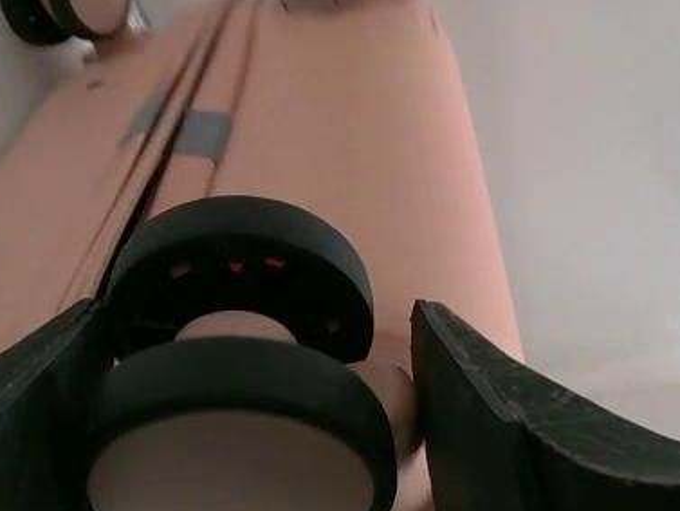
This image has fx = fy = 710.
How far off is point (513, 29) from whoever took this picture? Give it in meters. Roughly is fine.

0.59 m.

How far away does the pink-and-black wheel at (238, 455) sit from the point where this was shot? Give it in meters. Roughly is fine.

0.11 m.

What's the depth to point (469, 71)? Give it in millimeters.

624 mm.

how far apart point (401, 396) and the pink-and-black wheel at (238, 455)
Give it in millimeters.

38 mm.

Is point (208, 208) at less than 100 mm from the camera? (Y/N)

N.

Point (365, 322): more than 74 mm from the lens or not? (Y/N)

Y.

